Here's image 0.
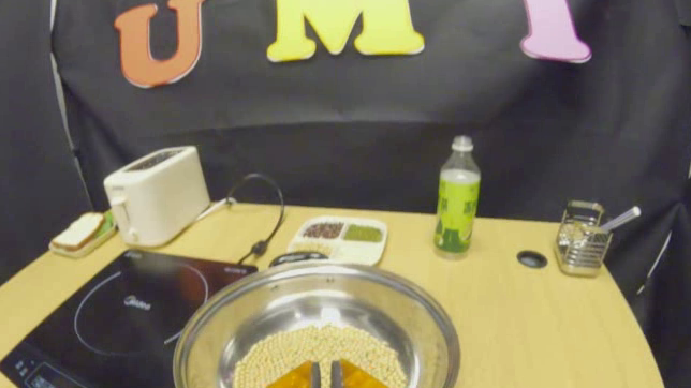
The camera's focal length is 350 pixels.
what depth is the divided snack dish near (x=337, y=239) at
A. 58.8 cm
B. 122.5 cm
A
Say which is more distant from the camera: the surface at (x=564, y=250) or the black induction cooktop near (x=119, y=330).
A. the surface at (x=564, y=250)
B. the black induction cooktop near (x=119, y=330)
A
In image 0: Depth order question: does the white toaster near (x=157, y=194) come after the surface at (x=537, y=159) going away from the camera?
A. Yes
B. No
B
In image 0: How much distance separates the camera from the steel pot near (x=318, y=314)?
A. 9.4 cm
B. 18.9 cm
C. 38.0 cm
C
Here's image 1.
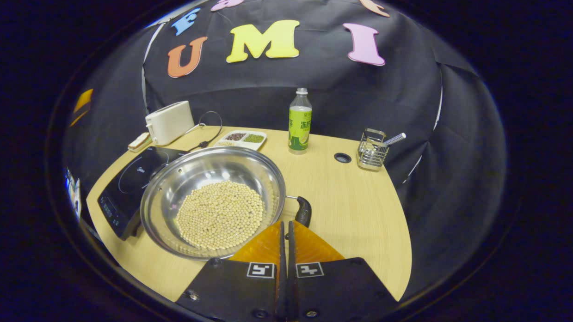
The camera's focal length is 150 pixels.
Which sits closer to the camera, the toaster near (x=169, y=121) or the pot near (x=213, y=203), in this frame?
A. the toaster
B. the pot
B
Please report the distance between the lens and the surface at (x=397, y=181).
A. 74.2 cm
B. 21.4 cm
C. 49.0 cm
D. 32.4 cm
A
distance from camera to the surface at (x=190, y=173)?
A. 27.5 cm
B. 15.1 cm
A
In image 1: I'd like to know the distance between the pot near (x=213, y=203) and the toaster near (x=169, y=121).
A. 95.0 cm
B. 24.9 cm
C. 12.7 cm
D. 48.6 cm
D
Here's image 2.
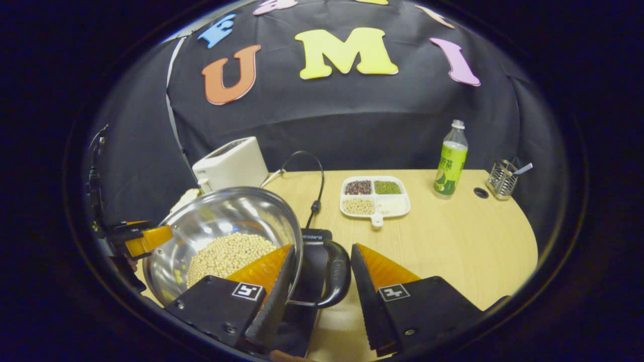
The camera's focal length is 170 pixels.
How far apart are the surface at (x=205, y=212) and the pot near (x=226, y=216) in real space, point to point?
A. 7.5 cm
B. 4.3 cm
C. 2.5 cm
B
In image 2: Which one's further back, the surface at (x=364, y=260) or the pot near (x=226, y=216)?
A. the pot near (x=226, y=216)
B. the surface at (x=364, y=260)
A
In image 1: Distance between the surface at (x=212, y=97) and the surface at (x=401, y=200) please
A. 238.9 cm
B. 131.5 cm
B
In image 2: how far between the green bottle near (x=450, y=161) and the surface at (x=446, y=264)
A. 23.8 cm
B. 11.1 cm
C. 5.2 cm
A
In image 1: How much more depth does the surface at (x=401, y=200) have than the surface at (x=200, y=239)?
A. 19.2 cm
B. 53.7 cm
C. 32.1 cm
B
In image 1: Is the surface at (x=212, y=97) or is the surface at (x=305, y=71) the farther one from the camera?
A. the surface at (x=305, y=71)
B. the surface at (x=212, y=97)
B
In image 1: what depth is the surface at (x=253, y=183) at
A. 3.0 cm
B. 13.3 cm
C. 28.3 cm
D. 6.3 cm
C
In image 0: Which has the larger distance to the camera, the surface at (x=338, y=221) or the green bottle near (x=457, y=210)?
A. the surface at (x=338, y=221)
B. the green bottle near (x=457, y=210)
A
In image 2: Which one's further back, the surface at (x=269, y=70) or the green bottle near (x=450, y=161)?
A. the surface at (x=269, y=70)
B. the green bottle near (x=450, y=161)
A
